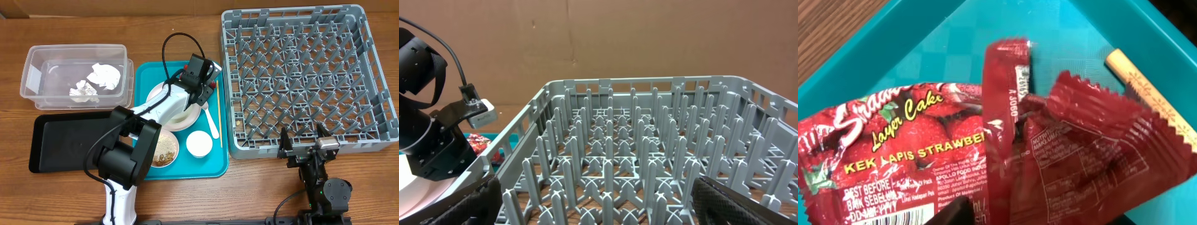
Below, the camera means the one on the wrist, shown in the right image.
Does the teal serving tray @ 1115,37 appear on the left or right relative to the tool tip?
right

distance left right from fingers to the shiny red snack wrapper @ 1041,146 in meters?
right: 0.003 meters

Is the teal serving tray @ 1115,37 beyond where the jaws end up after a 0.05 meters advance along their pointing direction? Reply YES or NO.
NO

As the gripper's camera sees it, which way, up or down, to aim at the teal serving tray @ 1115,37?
up

